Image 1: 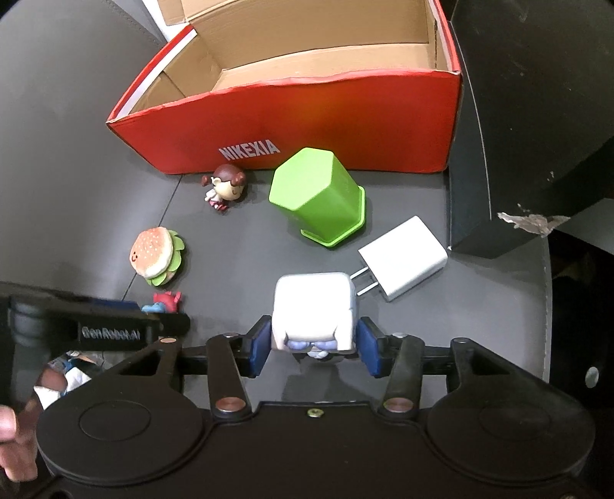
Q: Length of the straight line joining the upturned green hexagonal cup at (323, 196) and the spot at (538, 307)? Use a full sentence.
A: The distance of the upturned green hexagonal cup at (323, 196) from the spot at (538, 307) is about 163 mm.
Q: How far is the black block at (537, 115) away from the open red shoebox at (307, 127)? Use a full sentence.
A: The vector from the black block at (537, 115) to the open red shoebox at (307, 127) has a length of 148 mm.
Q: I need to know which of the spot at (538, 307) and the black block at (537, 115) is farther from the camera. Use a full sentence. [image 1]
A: Between the spot at (538, 307) and the black block at (537, 115), the more distant from the lens is the spot at (538, 307).
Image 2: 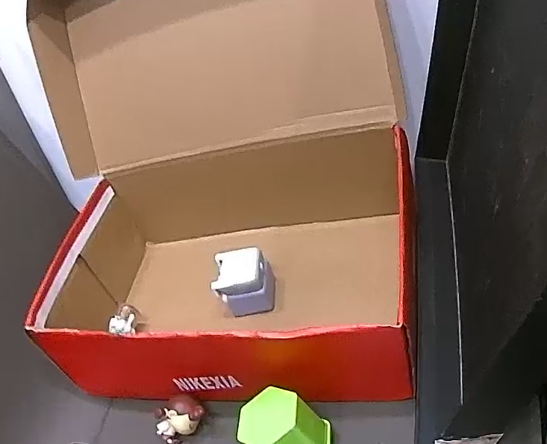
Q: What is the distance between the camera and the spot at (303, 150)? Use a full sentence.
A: The distance between the lens and the spot at (303, 150) is 477 mm.
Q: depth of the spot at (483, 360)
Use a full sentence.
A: From the viewpoint of this photo, the spot at (483, 360) is 328 mm away.
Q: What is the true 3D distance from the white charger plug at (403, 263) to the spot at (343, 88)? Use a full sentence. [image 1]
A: The spot at (343, 88) lies at a distance from the white charger plug at (403, 263) of about 104 mm.
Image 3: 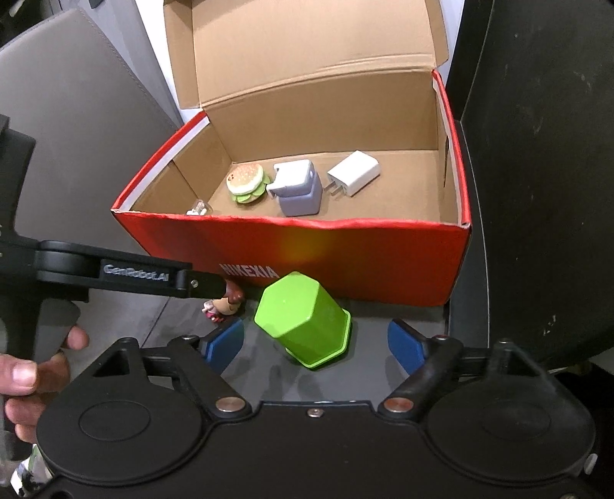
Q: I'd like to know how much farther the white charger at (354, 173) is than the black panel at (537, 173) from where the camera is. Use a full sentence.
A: From the camera, the white charger at (354, 173) is more distant than the black panel at (537, 173) by 139 mm.
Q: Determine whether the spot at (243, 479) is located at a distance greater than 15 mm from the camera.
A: Yes.
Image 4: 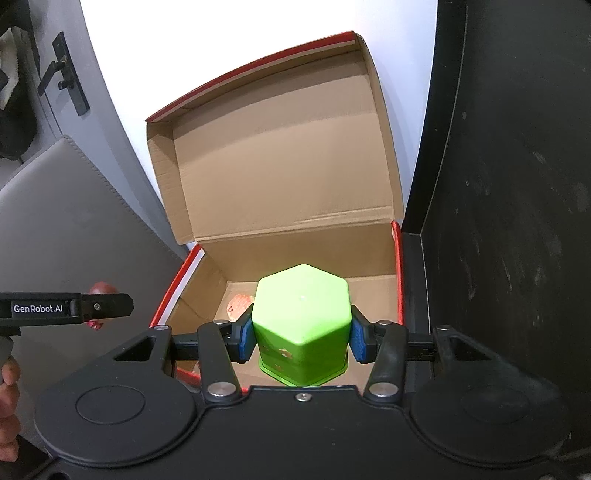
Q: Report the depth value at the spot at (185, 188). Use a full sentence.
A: The spot at (185, 188) has a depth from the camera of 378 mm.
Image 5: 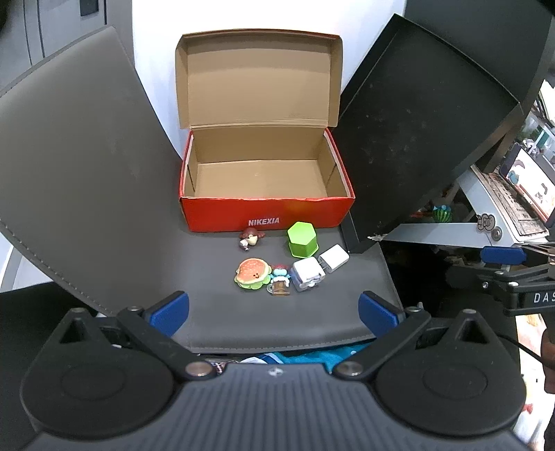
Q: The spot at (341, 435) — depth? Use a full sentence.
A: The estimated depth of the spot at (341, 435) from the camera is 36 mm.
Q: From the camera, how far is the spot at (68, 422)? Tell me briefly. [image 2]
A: The depth at the spot at (68, 422) is 436 mm.
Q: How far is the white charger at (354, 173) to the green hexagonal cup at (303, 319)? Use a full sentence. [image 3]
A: The distance separating the white charger at (354, 173) and the green hexagonal cup at (303, 319) is roughly 173 mm.
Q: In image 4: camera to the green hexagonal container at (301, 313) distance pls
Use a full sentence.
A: Along the camera's viewing axis, the green hexagonal container at (301, 313) is 112 mm out.
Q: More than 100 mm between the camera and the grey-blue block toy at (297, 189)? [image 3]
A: Yes.
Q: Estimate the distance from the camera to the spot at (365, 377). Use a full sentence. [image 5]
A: The spot at (365, 377) lies at roughly 55 mm from the camera.
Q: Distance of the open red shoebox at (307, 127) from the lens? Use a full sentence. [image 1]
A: Along the camera's viewing axis, the open red shoebox at (307, 127) is 173 mm out.
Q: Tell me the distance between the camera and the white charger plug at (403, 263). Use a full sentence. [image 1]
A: The white charger plug at (403, 263) is at a depth of 161 mm.
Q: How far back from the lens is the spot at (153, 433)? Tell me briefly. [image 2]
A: The spot at (153, 433) is at a depth of 419 mm.
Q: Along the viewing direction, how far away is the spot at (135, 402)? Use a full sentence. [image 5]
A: The estimated depth of the spot at (135, 402) from the camera is 40 mm.
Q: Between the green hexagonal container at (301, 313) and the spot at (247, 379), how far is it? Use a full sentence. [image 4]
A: In the real scene, the spot at (247, 379) and the green hexagonal container at (301, 313) are separated by 256 mm, point to point.
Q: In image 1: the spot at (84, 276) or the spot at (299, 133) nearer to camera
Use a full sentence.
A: Of the spot at (84, 276) and the spot at (299, 133), the lower depth value goes to the spot at (299, 133).
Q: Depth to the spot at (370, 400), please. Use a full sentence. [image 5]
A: The spot at (370, 400) has a depth from the camera of 45 mm.
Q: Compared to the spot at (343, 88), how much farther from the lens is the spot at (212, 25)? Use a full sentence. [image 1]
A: The camera's distance to the spot at (212, 25) is greater than its distance to the spot at (343, 88) by 125 mm.
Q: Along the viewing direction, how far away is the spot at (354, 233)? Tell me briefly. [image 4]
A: The depth of the spot at (354, 233) is 323 mm.
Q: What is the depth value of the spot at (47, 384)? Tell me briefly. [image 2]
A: The spot at (47, 384) is at a depth of 451 mm.
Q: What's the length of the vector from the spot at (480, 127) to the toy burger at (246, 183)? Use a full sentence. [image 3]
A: distance from the spot at (480, 127) to the toy burger at (246, 183) is roughly 267 mm
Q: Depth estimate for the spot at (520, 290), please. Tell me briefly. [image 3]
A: The spot at (520, 290) is at a depth of 142 mm.
